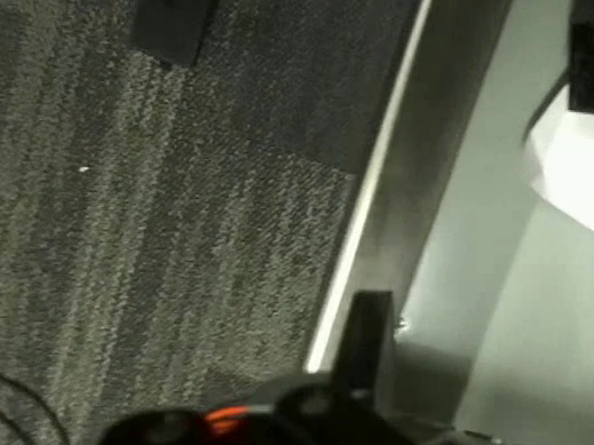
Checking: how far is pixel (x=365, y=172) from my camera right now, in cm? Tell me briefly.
The z-distance from the camera to pixel (x=365, y=172) is 18.4cm.

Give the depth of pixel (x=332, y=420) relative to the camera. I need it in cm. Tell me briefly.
Looking through the camera, pixel (x=332, y=420) is about 11.3cm away.

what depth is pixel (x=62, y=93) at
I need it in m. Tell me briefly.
The z-distance from the camera to pixel (x=62, y=93) is 1.011m.

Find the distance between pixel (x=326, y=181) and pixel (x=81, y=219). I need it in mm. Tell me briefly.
A string stretched from pixel (x=326, y=181) to pixel (x=81, y=219) would measure 292mm.

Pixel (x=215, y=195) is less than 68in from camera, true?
yes

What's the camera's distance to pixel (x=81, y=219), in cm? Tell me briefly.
From the lens, pixel (x=81, y=219) is about 106.0cm away.

